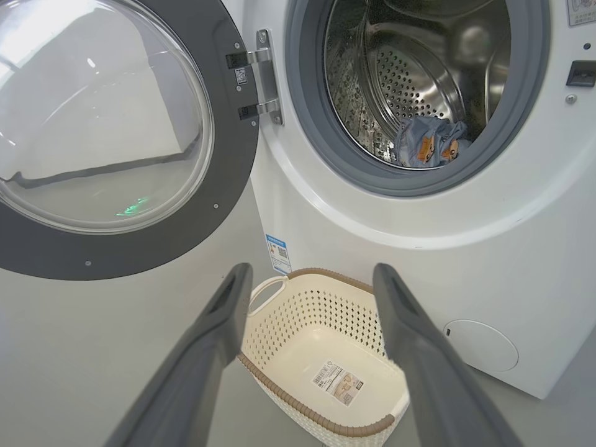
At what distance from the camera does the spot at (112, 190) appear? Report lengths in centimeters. The camera is 39.5 centimeters from the spot at (112, 190).
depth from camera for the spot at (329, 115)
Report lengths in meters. It's about 0.493 meters away.
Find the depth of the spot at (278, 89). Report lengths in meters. The camera is 0.471 meters from the spot at (278, 89).
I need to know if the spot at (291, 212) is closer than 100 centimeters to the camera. yes
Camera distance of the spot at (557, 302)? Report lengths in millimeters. Looks like 327 millimeters.
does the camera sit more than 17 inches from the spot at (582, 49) no
